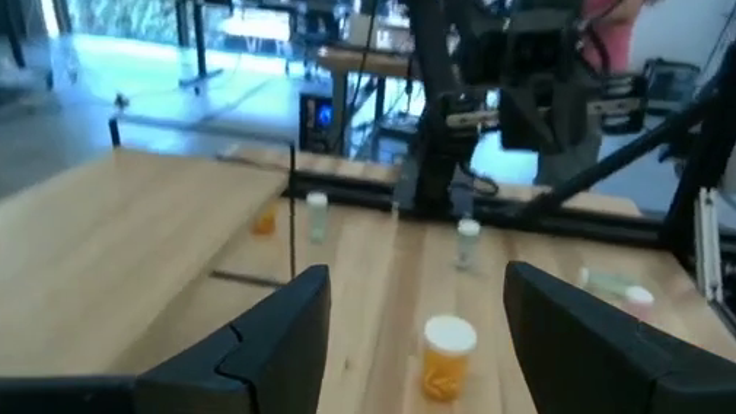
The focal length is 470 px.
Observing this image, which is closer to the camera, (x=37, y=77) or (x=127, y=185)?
(x=127, y=185)

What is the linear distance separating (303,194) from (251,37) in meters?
3.69

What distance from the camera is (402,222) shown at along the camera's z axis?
716mm

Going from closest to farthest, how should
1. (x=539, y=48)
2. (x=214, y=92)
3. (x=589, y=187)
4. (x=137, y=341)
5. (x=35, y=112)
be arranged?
1. (x=137, y=341)
2. (x=539, y=48)
3. (x=589, y=187)
4. (x=35, y=112)
5. (x=214, y=92)

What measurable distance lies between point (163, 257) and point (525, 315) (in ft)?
0.99

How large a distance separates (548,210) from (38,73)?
4.15 metres

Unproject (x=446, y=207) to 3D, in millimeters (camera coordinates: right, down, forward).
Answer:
(121, 1, 725)

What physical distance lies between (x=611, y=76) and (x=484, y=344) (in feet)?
0.95

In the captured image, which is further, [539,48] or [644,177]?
[644,177]

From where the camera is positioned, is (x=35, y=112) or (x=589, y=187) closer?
(x=589, y=187)

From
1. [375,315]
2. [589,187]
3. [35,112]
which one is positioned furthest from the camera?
[35,112]

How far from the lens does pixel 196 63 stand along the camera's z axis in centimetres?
420.0

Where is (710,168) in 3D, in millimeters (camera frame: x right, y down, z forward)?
(467, -52, 631)

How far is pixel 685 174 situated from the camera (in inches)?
25.85

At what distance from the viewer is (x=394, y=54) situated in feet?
6.45

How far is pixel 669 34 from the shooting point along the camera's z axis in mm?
3711

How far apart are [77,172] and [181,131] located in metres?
2.84

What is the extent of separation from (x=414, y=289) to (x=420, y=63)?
33.7 cm

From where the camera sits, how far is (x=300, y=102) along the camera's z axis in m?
2.66

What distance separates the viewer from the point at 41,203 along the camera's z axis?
0.39 metres

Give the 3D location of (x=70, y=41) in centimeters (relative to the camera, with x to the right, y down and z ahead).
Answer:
(-281.6, -156.6, 444.9)

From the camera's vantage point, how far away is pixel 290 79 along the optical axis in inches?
166.37

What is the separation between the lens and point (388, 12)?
2200 mm
